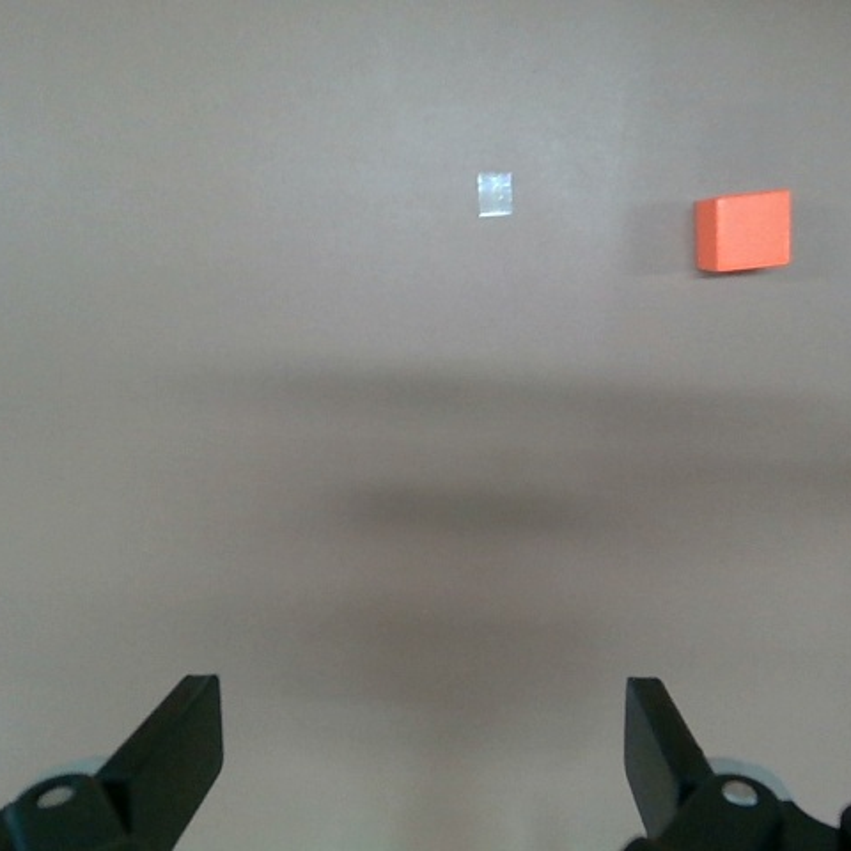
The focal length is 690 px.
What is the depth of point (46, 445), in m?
0.562
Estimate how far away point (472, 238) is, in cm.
51.5
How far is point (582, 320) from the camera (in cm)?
52.8
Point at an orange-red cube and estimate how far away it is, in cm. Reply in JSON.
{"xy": [740, 229], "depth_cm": 46.4}
